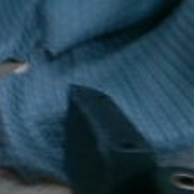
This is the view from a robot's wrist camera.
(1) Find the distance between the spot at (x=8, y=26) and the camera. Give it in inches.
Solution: 4.0 in.
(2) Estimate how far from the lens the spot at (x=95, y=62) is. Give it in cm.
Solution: 10.6 cm.
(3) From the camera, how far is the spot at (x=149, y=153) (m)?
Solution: 0.075 m.
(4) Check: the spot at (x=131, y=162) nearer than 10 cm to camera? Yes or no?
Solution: Yes.
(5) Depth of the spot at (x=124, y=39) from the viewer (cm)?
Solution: 10.9 cm.
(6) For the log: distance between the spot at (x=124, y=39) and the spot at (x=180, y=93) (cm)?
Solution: 2.3 cm.
